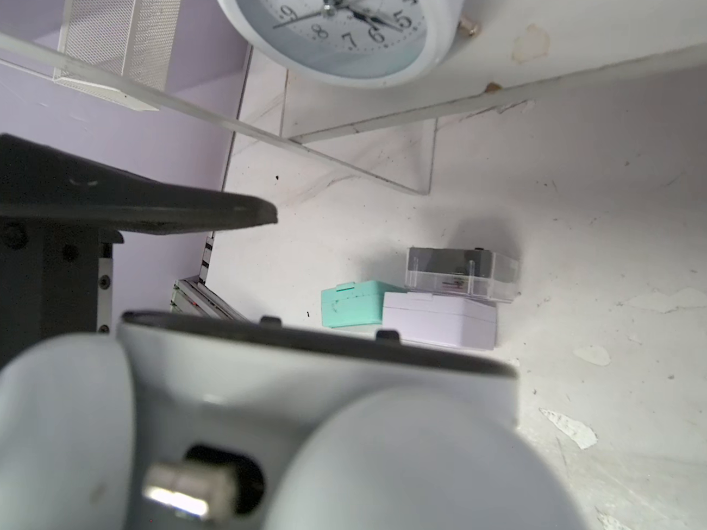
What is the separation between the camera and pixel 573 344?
0.266 m

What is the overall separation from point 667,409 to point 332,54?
254 millimetres

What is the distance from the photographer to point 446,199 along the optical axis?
0.324 m

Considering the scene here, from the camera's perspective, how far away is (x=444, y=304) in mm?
255

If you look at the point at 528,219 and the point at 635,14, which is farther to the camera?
the point at 528,219

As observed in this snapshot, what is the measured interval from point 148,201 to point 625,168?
10.86 inches

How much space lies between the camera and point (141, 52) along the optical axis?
13.78 inches

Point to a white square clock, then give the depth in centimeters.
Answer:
(438, 319), 25.6 centimeters

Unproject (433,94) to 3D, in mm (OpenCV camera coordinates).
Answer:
(30, -63, 151)

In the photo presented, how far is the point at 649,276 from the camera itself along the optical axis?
0.806 feet

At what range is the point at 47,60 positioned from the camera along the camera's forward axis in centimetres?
11.5

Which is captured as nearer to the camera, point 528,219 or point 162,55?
point 528,219

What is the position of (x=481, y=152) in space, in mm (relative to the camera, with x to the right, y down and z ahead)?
(98, -84, 308)

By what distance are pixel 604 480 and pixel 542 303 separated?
4.01 inches

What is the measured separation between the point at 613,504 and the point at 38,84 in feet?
2.152

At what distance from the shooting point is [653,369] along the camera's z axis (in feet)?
0.797

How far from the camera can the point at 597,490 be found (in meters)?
0.255

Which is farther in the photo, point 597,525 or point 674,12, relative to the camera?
point 597,525

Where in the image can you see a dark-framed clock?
(461, 268)
